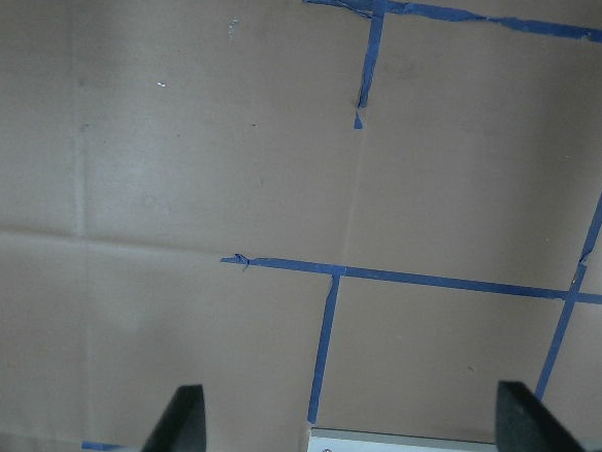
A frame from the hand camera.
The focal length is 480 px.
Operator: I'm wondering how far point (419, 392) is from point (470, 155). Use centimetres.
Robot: 26.2 centimetres.
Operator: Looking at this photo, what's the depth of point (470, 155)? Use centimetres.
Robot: 43.2 centimetres.
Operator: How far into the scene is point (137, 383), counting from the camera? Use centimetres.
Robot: 52.1 centimetres.
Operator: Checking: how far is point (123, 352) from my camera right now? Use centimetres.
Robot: 50.8 centimetres.
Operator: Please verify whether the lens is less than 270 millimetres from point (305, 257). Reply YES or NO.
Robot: NO.
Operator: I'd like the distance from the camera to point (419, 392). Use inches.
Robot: 20.5 inches.
